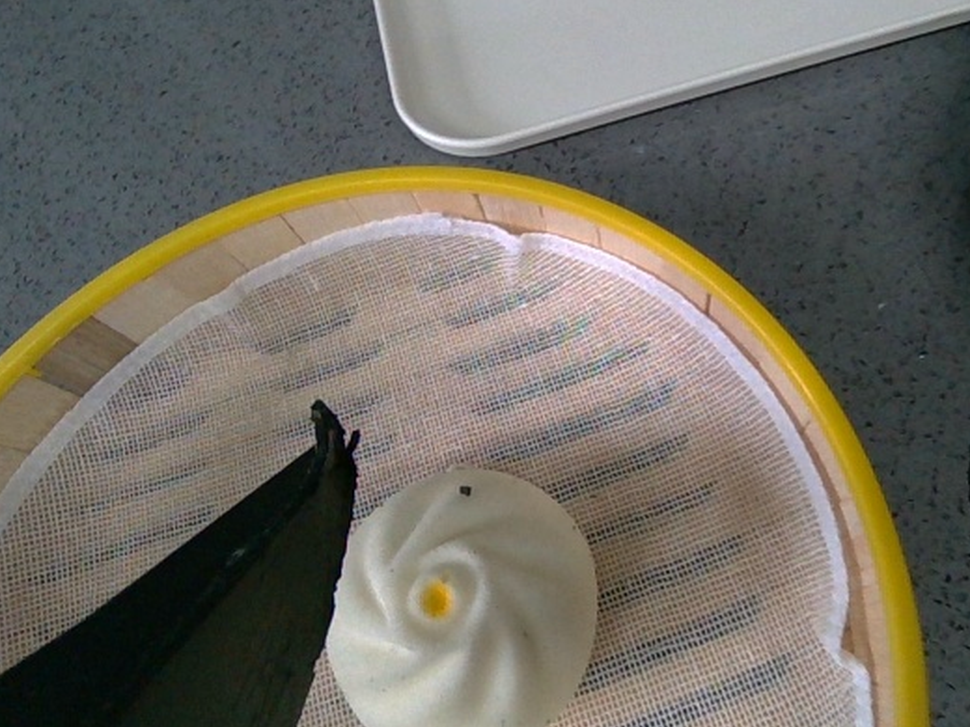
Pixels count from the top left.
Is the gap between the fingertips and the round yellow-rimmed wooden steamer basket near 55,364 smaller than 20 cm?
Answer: Yes.
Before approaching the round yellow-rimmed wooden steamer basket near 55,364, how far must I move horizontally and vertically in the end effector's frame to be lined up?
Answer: Left: 13.9 cm, then down: 3.3 cm.
